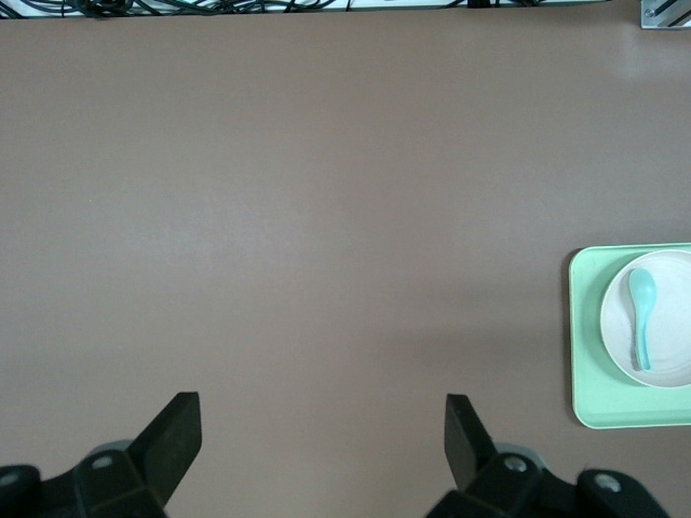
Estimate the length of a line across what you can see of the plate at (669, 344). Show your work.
Real span ≈ 18.7 cm
Edges: (645, 255), (645, 384)
Apparent span = 384 - 255 = 129 px
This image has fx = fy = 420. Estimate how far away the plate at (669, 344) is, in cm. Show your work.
Distance from the camera = focal length * real span / apparent span = 420 * 18.7 / 129 = 60.9 cm
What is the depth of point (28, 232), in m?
0.61
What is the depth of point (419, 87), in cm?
61.1
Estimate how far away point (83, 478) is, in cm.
9.9
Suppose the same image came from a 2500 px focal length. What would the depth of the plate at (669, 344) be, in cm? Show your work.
Distance from the camera = focal length * real span / apparent span = 2500 * 18.7 / 129 = 362.4 cm
